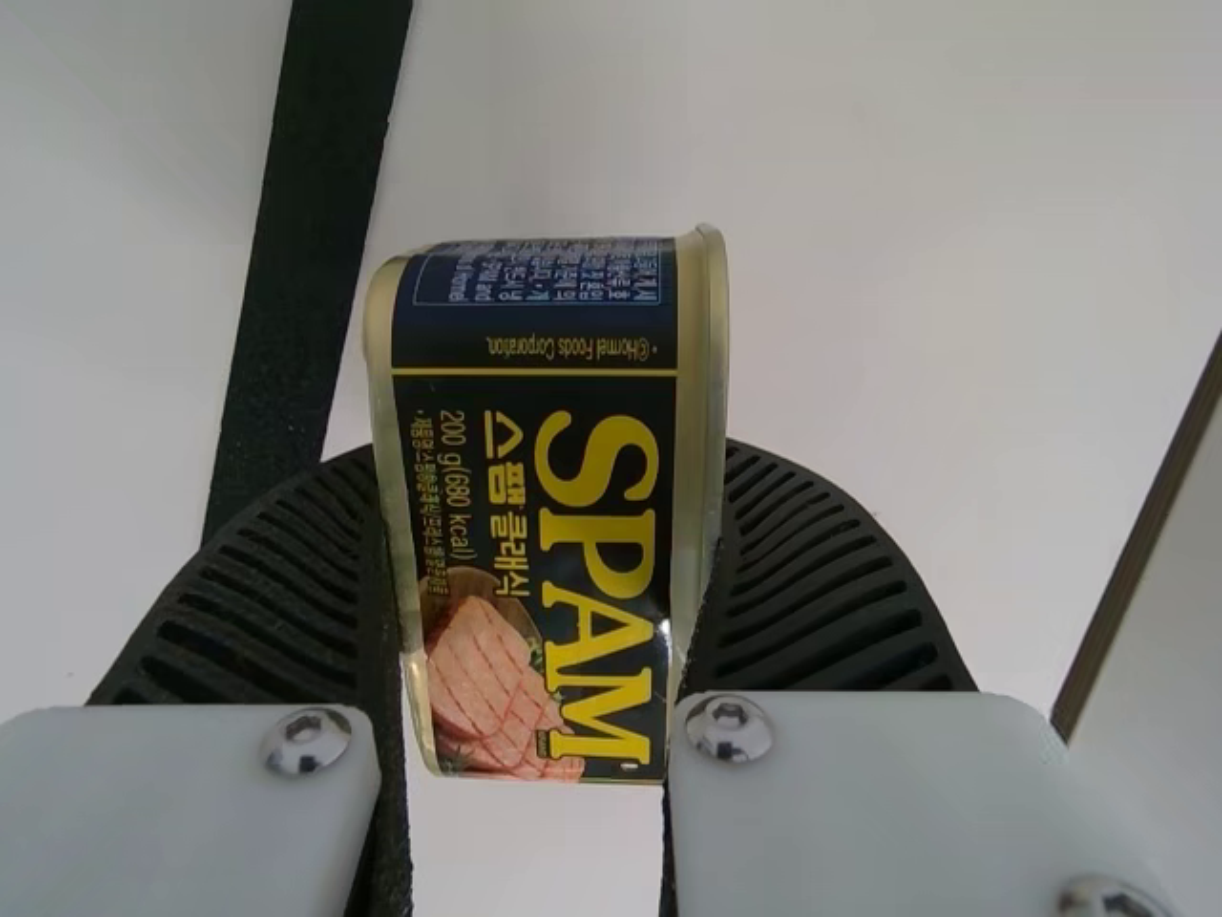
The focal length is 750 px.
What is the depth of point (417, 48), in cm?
17.3
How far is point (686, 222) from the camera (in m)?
0.202
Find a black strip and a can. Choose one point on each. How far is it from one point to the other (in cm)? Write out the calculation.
Black strip: at (316, 251), depth ≈ 17.9 cm
Can: at (545, 497), depth ≈ 9.7 cm
Gap in the image plane ≈ 8.3 cm
Depth gap = 17.9 - 9.7 = 8.2 cm
Total distance = sqrt(gap in the image plane^2 + depth gap^2) = sqrt(8.3^2 + 8.2^2) = 11.7 cm
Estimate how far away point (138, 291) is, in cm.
17.3
